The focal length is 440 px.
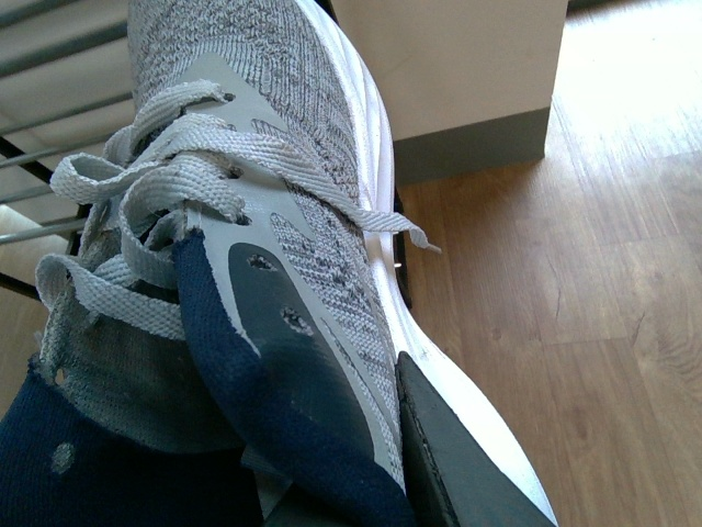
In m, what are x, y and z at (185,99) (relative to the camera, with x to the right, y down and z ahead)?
(-0.038, -0.038, 0.099)

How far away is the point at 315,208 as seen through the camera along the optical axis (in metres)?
0.09

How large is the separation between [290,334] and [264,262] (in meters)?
0.01

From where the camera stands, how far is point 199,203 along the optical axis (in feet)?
0.24

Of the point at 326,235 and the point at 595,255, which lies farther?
the point at 595,255

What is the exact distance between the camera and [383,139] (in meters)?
0.16

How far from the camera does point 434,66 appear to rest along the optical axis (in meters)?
0.51

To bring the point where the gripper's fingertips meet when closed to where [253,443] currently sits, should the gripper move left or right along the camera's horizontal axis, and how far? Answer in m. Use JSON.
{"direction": "left", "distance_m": 0.021}

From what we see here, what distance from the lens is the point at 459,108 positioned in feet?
1.84

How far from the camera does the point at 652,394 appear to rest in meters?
0.53

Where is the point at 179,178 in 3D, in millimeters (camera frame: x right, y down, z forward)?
(-29, -15, 75)

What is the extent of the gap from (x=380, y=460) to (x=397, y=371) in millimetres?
22

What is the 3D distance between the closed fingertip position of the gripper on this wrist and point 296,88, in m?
0.08

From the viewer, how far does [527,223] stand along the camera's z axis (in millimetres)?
663

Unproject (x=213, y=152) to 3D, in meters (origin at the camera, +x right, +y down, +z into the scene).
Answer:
(-0.026, -0.022, 0.082)

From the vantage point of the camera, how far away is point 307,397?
6.1 cm

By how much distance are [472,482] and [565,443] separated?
0.57 meters

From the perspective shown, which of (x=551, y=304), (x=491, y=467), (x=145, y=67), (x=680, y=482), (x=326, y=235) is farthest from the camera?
(x=551, y=304)

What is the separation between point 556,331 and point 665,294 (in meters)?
0.15

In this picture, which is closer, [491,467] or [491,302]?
[491,467]

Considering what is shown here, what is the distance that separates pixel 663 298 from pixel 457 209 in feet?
1.01

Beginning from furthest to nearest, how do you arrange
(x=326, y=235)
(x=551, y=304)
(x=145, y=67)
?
1. (x=551, y=304)
2. (x=145, y=67)
3. (x=326, y=235)

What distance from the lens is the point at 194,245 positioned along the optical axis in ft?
0.23

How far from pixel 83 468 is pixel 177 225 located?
47 mm

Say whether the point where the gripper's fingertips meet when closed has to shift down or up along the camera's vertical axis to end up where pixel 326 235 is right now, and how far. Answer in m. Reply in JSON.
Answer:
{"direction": "up", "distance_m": 0.029}

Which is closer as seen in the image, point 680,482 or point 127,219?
point 127,219

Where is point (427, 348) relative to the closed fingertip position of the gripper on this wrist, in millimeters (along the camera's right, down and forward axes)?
(13, -1, 17)
